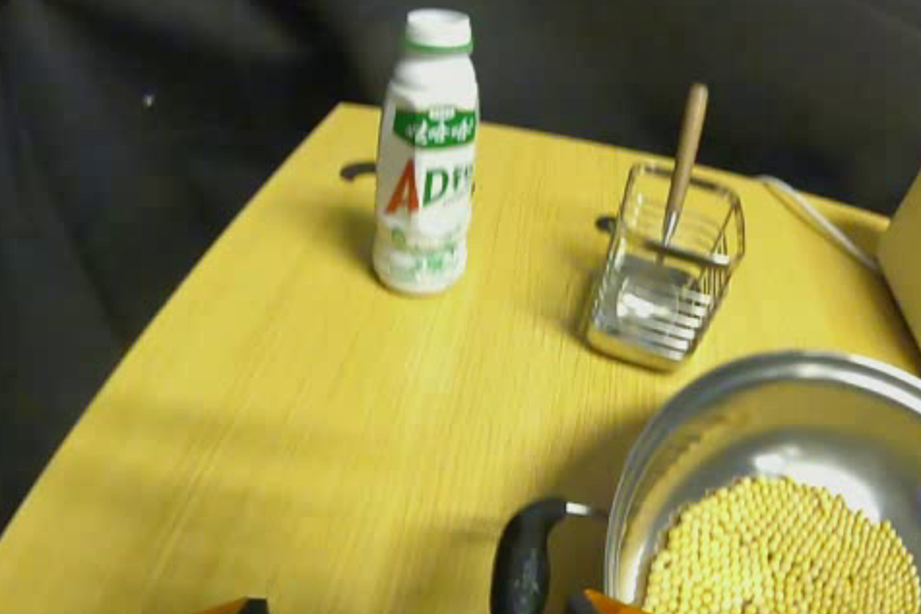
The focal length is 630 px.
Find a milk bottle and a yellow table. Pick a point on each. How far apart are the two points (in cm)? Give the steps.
Milk bottle: pixel (423, 155), depth: about 33.5 cm
Yellow table: pixel (266, 432), depth: about 32.2 cm
Gap in the image plane: about 19.0 cm
Depth gap = 33.5 - 32.2 = 1.3 cm
Distance = sqrt(gap in the image plane^2 + depth gap^2) = sqrt(19.0^2 + 1.3^2) = 19.0 cm
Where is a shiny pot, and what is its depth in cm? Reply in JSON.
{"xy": [828, 531], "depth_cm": 28.1}
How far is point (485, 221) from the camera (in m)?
0.490
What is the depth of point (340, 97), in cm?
68.2
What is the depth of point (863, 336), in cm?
42.8
